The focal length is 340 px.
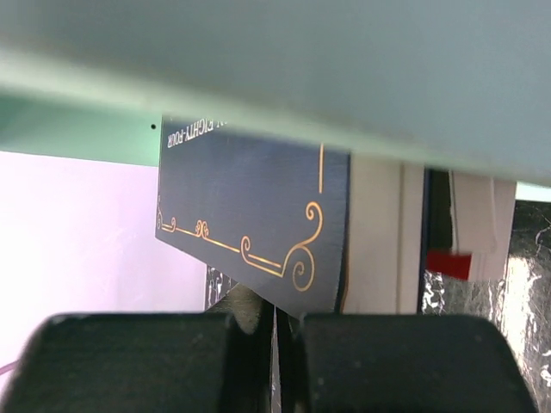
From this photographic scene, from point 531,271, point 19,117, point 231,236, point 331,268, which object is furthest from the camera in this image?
point 19,117

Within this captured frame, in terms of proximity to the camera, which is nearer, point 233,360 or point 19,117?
point 233,360

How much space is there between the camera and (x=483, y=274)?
75mm

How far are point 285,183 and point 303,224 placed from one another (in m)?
0.012

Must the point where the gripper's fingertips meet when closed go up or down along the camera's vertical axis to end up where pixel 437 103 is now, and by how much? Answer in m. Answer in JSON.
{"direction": "up", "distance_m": 0.035}

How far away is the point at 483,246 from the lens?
72 millimetres

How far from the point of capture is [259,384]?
61 mm

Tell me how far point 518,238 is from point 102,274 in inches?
28.68

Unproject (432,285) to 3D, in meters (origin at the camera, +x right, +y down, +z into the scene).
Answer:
(0.138, 0.067, 0.300)

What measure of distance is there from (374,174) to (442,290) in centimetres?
27.3

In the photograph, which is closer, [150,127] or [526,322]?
[526,322]

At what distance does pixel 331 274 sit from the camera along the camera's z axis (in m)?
0.064

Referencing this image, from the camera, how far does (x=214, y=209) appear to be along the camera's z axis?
0.113 m

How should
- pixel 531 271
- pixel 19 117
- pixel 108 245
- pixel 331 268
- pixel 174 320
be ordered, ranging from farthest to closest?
1. pixel 108 245
2. pixel 19 117
3. pixel 531 271
4. pixel 331 268
5. pixel 174 320

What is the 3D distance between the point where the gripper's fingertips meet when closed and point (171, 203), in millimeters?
54

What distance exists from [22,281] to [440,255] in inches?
30.55

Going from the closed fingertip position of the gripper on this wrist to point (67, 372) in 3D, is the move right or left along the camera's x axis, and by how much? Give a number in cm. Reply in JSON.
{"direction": "left", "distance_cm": 1.8}

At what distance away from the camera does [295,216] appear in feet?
0.244

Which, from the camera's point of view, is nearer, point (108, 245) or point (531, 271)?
point (531, 271)

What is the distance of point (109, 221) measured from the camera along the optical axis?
71.0 cm

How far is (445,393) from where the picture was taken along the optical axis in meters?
0.030

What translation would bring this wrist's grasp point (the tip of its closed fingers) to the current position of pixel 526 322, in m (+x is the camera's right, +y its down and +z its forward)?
(0.179, 0.061, 0.090)

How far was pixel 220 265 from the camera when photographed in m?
0.108

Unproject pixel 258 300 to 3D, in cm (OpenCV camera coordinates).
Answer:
(-0.5, 2.3, 8.7)

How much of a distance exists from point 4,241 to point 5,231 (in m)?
0.019

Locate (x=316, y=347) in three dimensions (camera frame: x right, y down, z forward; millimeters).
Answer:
(4, 13, 32)

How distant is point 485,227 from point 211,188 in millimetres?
82
